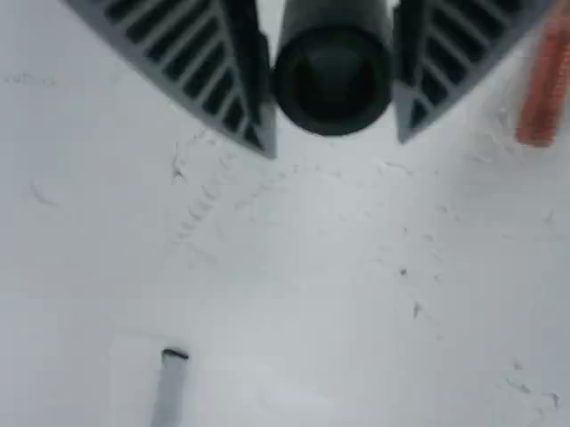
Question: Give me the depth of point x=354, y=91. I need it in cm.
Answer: 7.4 centimetres

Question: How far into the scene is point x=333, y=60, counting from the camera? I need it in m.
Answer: 0.072 metres

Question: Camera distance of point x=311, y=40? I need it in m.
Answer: 0.069 metres

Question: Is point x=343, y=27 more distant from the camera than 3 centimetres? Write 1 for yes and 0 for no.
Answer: 1

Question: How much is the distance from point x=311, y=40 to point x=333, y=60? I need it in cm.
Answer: 0.5 centimetres

